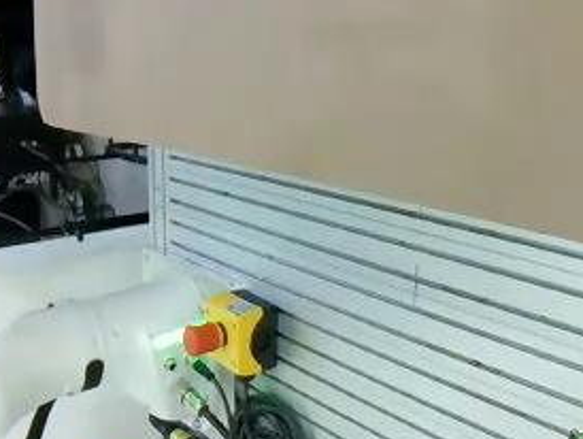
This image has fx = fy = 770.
**Question:** How much extra depth does the surface at (218, 271) have over the surface at (390, 367)? (in cm)
**Answer:** Roughly 23.5 cm

**Question:** From the camera, how far is the surface at (445, 39)? (in cm)
**Answer:** Roughly 46.9 cm

**Question:** depth of the surface at (267, 77)
(in cm)
**Answer:** Roughly 61.9 cm

**Question:** the depth at the surface at (367, 324)? (in cm)
**Answer:** Roughly 77.6 cm

**Question:** What's the distance to the surface at (326, 282) from the camera position? (in cm)
**Answer:** Roughly 82.1 cm

**Question:** What depth does the camera see the surface at (375, 105) at? (in cm)
**Answer:** Roughly 52.8 cm

**Question:** So how far is the surface at (390, 367) from the surface at (375, 105)? (in cm)
**Answer:** Roughly 32.6 cm

